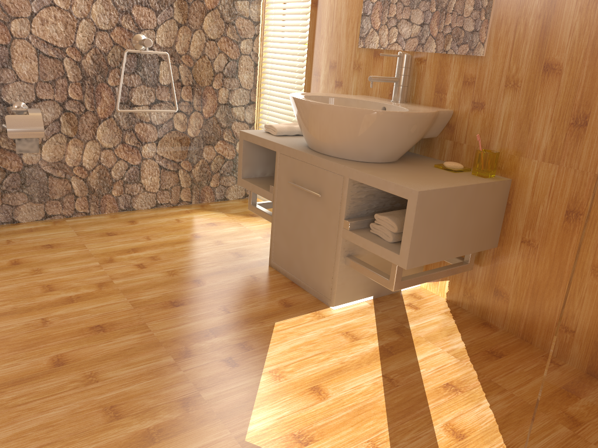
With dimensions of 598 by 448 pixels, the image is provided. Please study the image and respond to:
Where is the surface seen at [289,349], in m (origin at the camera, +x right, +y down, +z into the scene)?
(-0.03, 0.42, 1.74)

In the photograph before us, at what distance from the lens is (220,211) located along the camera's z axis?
310 cm

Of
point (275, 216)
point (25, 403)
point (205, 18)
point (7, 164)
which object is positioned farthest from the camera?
point (205, 18)

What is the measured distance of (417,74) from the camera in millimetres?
2178

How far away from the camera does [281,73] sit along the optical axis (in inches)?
118

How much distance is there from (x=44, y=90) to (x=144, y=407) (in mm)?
1782

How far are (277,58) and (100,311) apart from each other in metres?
1.80

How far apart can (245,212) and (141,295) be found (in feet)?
3.95

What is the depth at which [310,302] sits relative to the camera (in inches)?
81.7

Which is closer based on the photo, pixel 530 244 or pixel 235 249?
pixel 530 244

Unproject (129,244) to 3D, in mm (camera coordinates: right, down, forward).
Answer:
(-818, 100, 2498)

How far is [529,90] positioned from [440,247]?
0.63m

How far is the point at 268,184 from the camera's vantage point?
2438 millimetres

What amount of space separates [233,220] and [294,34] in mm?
1097

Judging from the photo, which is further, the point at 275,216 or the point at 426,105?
the point at 275,216

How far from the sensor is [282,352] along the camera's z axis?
1720mm

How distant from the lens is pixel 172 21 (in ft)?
9.05

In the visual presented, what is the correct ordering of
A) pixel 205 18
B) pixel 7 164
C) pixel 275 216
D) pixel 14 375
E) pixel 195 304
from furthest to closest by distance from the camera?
pixel 205 18
pixel 7 164
pixel 275 216
pixel 195 304
pixel 14 375

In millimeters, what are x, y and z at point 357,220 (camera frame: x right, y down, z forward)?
(216, -12, 1909)

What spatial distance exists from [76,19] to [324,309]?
183 centimetres

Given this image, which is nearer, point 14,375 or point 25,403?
point 25,403

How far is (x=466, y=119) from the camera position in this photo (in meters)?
2.01

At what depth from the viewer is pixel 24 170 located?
2.56m
